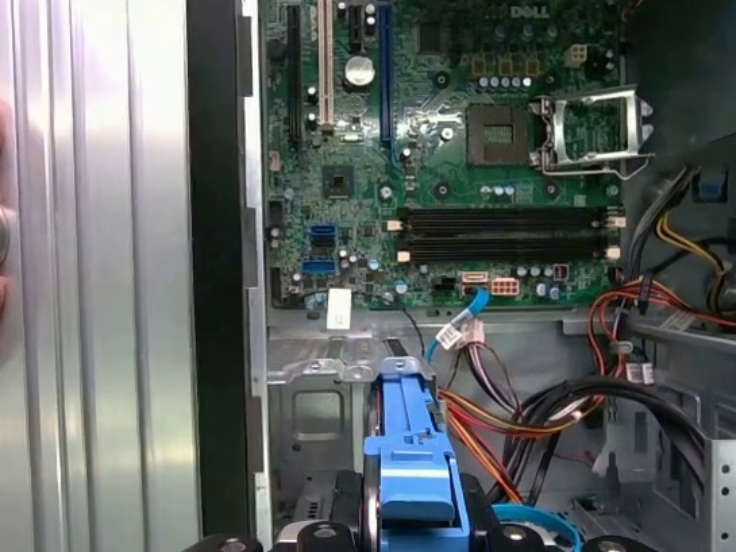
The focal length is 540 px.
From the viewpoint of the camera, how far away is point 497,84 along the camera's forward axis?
0.37 meters

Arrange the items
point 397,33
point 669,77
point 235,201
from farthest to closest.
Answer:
point 397,33
point 669,77
point 235,201

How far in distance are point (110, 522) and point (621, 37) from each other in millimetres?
503

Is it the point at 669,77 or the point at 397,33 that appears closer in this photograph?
the point at 669,77

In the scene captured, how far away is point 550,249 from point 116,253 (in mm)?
305

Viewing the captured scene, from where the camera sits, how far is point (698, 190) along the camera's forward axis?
0.38 metres

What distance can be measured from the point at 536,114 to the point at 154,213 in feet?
0.91

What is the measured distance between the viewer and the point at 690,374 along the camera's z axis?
29.3cm

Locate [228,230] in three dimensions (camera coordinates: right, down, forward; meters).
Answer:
(-0.054, -0.018, 0.210)

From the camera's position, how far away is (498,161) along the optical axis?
36.6 centimetres

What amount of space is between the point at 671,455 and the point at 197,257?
0.29 meters

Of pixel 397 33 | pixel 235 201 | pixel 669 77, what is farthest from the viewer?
pixel 397 33

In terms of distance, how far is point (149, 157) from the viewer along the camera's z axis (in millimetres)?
382

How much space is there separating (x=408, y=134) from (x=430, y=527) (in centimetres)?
29.1

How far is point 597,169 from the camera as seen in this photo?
363 mm

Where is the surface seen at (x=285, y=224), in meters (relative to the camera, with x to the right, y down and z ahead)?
(-0.056, -0.035, 0.364)

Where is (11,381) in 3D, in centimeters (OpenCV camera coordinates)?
(-25.7, 7.6, 38.1)

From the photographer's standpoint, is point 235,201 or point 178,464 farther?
point 178,464

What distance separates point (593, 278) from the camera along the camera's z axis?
0.37 metres

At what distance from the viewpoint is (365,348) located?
30.6 cm

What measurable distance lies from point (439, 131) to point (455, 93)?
2.8cm

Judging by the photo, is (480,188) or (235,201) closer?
(235,201)

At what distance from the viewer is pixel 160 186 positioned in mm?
382
